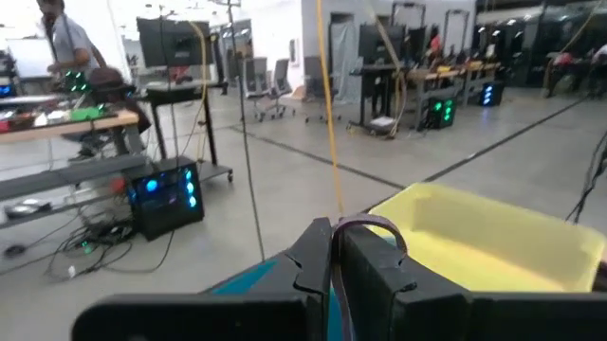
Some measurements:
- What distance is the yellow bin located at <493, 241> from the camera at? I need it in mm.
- 347 mm
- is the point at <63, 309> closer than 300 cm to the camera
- Yes
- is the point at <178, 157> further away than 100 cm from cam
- Yes
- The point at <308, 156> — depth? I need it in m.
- 3.638 m
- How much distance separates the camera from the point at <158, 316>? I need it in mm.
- 35 mm
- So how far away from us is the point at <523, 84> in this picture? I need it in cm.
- 549.6 cm
